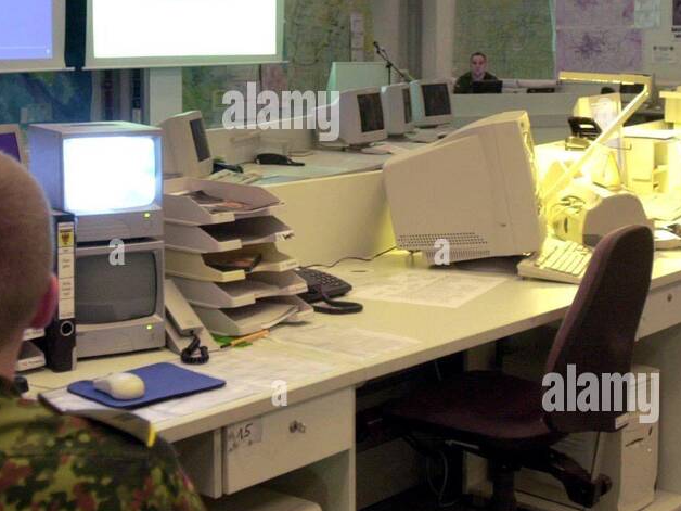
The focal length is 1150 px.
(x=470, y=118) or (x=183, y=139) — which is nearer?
(x=183, y=139)

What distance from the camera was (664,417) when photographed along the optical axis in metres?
3.76

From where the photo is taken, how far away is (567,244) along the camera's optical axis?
12.2 ft

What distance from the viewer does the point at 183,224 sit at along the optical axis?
2757 mm

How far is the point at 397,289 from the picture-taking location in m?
3.34

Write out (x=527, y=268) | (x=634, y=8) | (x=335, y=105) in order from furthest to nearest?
(x=634, y=8)
(x=335, y=105)
(x=527, y=268)

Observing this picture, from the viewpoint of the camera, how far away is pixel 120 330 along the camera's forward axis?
2.59m

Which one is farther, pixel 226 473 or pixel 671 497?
pixel 671 497

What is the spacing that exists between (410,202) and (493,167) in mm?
300

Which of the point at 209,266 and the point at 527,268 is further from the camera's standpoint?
the point at 527,268

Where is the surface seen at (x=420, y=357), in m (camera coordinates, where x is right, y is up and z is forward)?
(0.18, -0.23, 2.67)

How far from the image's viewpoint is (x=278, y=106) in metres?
8.04

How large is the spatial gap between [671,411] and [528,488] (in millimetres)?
515

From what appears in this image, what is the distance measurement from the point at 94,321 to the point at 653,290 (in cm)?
168

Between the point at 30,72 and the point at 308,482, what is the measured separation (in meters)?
4.12

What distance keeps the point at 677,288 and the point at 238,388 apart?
174 centimetres

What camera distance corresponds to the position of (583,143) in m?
4.68

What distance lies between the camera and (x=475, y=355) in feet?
12.3

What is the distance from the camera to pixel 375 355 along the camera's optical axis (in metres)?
2.63

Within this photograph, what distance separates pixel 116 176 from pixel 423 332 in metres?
0.84

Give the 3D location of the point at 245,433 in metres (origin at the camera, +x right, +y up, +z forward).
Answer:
(-0.19, -0.35, 2.30)

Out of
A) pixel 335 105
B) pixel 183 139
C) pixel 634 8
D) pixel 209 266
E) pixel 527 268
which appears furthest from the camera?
pixel 634 8

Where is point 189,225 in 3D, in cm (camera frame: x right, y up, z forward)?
(-36, 7, 275)
